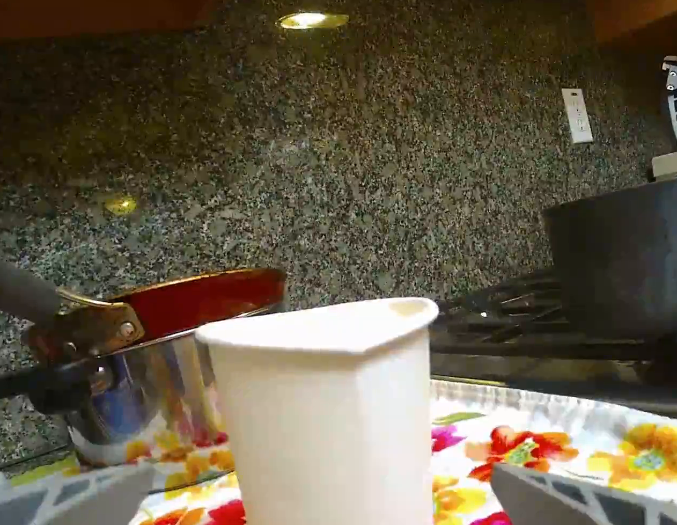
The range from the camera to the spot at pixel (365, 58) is 80.2 cm.
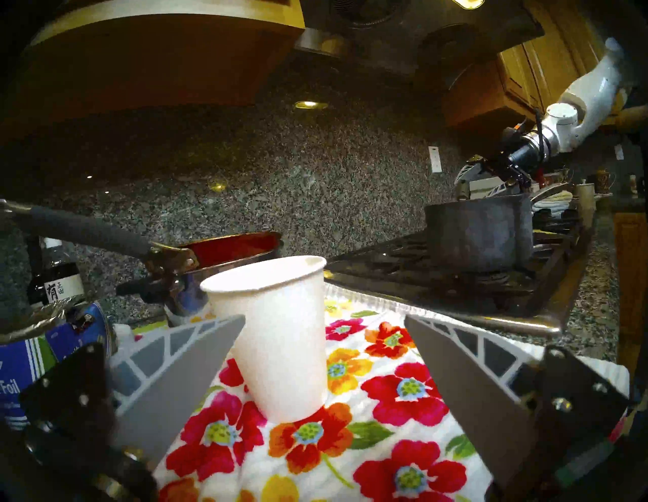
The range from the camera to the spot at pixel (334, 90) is 72.2 cm.
